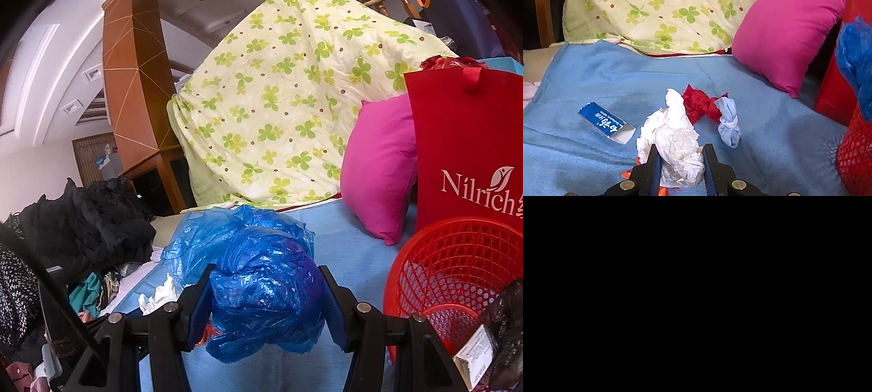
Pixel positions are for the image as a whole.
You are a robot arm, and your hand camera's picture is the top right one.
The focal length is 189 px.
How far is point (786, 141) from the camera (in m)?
0.304
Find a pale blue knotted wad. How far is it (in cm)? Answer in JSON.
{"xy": [729, 127], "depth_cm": 29.4}
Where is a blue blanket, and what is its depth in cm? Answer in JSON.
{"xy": [588, 167], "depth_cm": 26.3}
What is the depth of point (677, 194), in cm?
22.9
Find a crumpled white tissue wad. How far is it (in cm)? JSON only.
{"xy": [672, 139], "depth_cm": 11.7}
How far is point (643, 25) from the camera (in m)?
0.785
